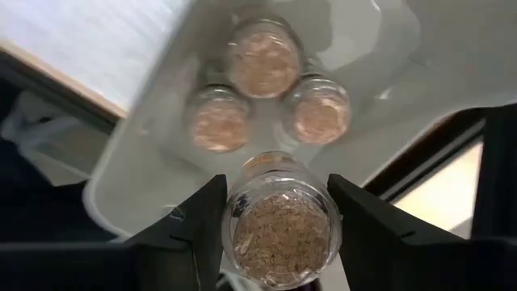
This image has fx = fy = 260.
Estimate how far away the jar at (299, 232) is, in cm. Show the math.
Actual size ≈ 3.8 cm
Opposite edges: (230, 197), (338, 252)
Size in the image = √((338 − 230)² + (252 − 197)²) = 121 px
Distance from the camera = focal length × actual size ÷ size in the image = 260 × 3.8 ÷ 121 = 8.2 cm
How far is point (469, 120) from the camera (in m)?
0.195
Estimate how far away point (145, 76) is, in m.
0.182
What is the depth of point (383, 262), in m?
0.068
